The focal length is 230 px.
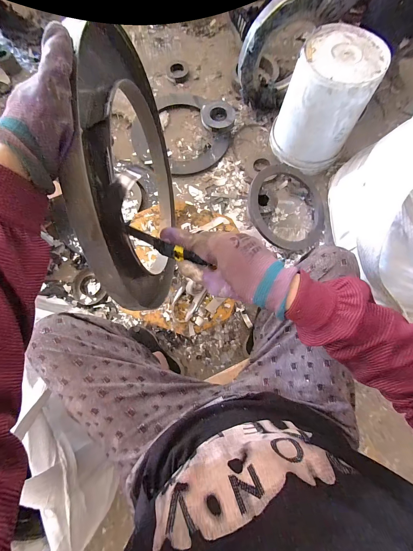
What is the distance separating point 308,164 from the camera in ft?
3.154

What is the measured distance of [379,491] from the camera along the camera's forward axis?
7.16 inches

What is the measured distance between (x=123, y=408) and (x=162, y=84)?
1.436 metres

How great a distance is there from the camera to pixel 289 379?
1.479 ft

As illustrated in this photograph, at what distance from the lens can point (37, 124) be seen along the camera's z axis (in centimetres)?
19.6

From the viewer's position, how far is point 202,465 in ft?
0.788

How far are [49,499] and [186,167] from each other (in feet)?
3.663

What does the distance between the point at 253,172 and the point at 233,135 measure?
0.725ft

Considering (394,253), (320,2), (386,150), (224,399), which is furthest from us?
(320,2)

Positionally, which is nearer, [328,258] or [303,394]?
[303,394]

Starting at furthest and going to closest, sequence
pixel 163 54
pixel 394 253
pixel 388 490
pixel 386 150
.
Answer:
pixel 163 54 > pixel 386 150 > pixel 394 253 > pixel 388 490

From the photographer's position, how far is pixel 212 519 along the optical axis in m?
0.189

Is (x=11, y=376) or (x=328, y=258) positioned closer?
(x=11, y=376)

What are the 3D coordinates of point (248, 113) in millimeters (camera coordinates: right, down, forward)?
(205, -796, 1150)

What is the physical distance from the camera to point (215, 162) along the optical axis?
1.060 m

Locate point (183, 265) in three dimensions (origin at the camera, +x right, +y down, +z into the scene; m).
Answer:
(-0.029, -0.012, 0.300)

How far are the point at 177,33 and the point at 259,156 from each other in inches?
36.52

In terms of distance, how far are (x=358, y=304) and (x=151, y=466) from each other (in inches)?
14.51

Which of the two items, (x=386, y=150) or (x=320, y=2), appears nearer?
(x=386, y=150)

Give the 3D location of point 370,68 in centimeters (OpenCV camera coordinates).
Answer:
(50.0, -62.9, 71.1)

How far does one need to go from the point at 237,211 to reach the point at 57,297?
0.811 meters

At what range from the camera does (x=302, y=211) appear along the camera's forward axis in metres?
1.009

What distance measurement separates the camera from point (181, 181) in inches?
41.18
